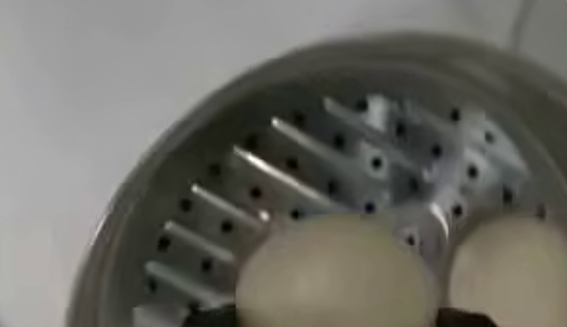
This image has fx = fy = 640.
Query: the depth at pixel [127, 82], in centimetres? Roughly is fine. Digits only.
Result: 47
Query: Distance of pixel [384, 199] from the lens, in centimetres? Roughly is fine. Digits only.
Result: 35
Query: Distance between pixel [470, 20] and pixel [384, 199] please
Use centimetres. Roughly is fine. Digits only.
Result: 23
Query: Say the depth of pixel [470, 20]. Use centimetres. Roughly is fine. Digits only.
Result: 51
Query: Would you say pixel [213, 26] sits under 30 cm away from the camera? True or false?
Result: false
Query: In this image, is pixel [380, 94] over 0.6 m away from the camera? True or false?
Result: false
